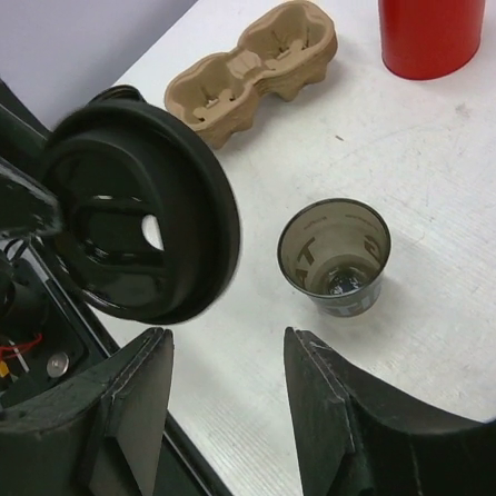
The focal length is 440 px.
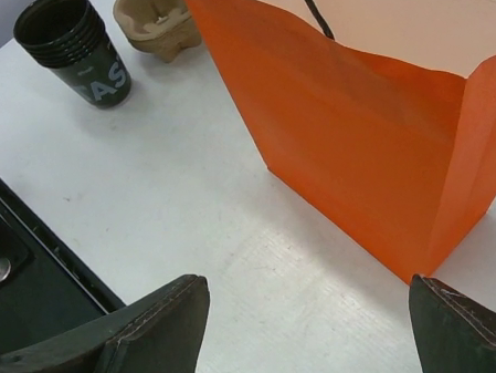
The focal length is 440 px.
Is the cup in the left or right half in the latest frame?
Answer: Left.
